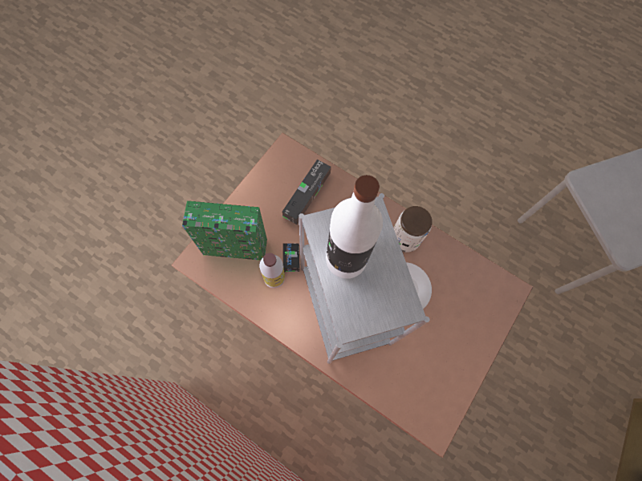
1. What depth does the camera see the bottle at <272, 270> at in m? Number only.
1.06
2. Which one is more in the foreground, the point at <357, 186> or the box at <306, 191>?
point at <357, 186>
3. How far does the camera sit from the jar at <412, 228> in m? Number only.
1.11
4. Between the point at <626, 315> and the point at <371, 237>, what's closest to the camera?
point at <371, 237>
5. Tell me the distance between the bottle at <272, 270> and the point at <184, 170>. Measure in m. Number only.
1.41
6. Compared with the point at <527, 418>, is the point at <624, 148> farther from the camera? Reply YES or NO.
YES
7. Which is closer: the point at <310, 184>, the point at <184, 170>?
point at <310, 184>
